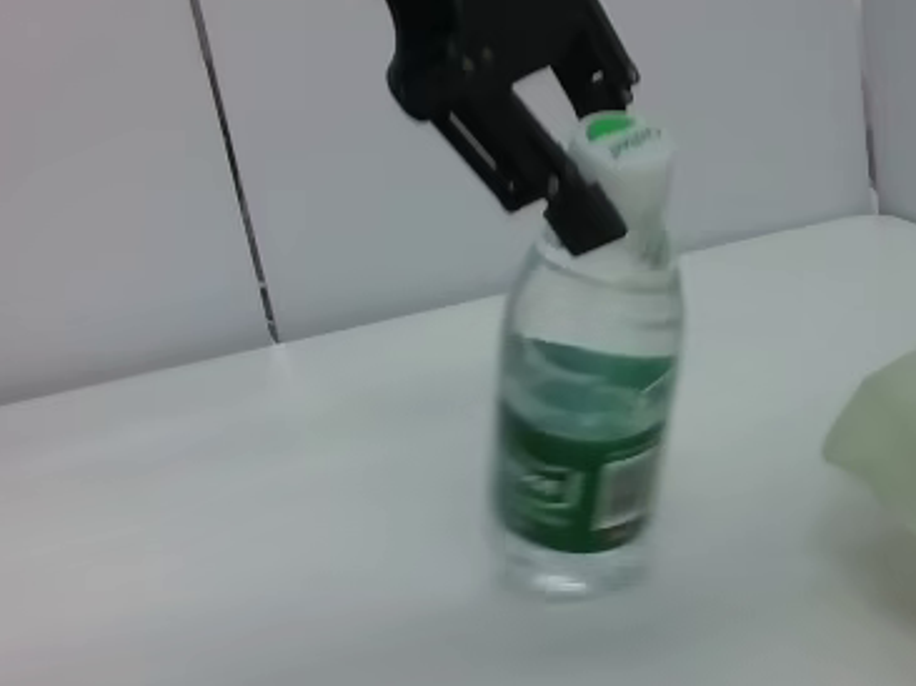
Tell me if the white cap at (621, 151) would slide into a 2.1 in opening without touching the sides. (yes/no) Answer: yes
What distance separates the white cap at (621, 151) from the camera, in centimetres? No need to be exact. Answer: about 47 cm
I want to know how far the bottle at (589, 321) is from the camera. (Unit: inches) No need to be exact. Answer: about 20 in
